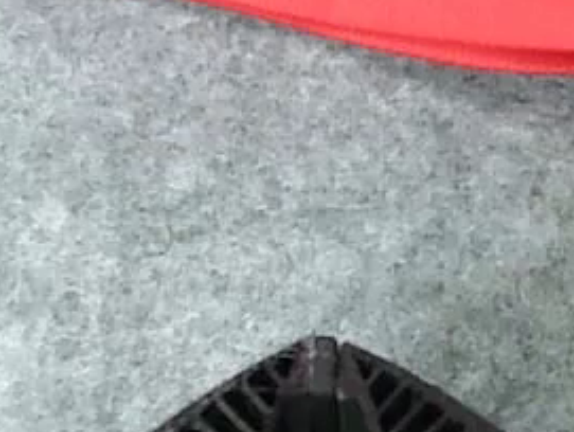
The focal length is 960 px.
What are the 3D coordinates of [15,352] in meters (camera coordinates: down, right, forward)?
(0.021, -0.042, 0.157)

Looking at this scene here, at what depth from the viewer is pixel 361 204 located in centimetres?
14.4

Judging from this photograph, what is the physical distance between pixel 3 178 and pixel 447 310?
0.247 ft

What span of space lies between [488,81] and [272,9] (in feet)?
0.11

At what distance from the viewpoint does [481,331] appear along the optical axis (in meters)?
0.14

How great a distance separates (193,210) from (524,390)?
0.06m

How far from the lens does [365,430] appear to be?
108 mm

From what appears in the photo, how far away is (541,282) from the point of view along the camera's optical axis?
0.442ft

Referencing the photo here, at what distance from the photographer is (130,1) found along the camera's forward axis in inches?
6.22

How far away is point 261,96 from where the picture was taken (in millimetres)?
150

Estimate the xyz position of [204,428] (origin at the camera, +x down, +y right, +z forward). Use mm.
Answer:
(24, -9, 110)

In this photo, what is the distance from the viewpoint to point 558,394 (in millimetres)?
132

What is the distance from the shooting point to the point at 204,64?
6.03 inches

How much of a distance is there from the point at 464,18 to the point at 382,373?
1.92 inches

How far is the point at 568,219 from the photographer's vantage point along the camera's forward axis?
0.14 meters

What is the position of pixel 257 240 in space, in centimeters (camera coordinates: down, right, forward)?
(0.4, -0.4, 14.7)

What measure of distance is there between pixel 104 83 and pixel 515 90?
65 mm

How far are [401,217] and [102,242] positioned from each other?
0.05 metres
